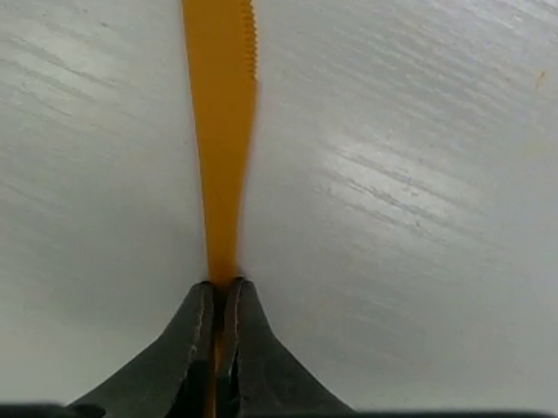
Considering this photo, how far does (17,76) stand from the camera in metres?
0.122

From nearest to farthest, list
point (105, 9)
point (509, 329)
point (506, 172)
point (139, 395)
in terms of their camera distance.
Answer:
point (139, 395) → point (105, 9) → point (506, 172) → point (509, 329)

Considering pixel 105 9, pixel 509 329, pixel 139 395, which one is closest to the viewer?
pixel 139 395

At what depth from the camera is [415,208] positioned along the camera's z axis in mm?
141

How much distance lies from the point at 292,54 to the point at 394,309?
0.070 metres

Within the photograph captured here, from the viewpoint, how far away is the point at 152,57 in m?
0.122

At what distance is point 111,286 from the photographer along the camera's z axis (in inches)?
5.80

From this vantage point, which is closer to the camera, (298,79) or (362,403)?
(298,79)

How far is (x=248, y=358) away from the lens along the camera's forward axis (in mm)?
94

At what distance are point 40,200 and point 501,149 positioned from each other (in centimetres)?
10.3

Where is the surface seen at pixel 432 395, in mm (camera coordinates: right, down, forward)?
(42, 51, 168)

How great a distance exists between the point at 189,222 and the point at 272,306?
3.1 cm

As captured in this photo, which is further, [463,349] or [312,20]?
[463,349]

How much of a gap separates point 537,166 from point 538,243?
2.0 cm

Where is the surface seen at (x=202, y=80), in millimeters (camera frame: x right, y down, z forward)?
(-16, -26, 124)

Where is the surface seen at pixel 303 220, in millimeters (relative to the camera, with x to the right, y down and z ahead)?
(5, 3, 141)

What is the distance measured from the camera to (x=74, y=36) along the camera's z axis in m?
0.119

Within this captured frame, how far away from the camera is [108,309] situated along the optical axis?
15.1 centimetres

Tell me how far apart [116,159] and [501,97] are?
0.083m

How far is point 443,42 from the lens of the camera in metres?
0.123

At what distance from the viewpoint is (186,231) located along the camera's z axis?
0.462 ft

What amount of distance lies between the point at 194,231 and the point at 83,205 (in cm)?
2.6

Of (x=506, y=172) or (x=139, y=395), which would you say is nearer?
(x=139, y=395)
